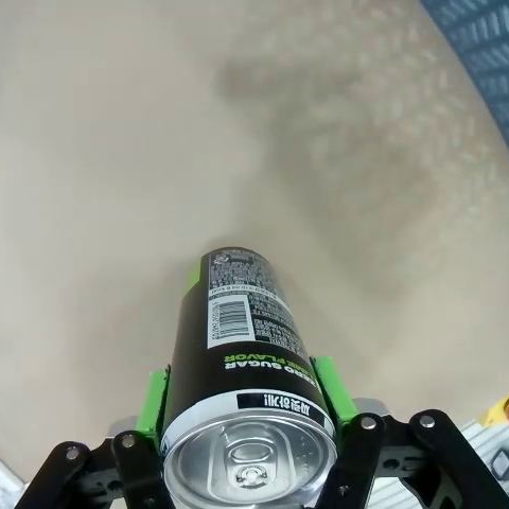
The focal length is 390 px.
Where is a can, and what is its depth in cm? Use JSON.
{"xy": [248, 428], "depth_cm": 9.5}
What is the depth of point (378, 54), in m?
0.193
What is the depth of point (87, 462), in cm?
9.6
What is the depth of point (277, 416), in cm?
9.3
